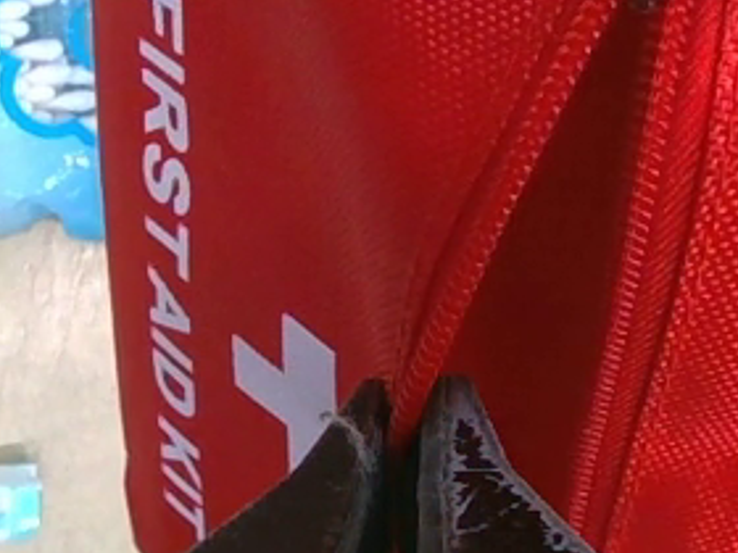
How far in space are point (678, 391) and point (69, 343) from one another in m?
0.247

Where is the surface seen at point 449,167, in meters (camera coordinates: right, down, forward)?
(0.010, -0.014, 0.139)

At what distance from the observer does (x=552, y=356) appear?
0.465ft

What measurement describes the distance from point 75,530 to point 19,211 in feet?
0.366

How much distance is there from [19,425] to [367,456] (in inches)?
10.15

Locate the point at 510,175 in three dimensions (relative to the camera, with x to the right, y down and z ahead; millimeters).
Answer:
(17, -12, 131)

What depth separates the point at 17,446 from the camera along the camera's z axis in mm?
352

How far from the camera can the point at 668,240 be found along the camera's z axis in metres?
0.129

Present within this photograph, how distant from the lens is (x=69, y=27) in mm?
310

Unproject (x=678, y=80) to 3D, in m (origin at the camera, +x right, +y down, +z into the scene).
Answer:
(0.034, -0.022, 0.122)

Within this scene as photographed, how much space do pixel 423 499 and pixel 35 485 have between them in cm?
27.2

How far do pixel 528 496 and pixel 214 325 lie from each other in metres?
0.103

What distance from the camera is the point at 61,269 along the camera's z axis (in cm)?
34.3

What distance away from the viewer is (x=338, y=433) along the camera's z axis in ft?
0.406

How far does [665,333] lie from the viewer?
0.440ft

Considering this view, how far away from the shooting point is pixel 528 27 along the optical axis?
0.418ft

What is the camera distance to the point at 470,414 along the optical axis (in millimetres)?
127
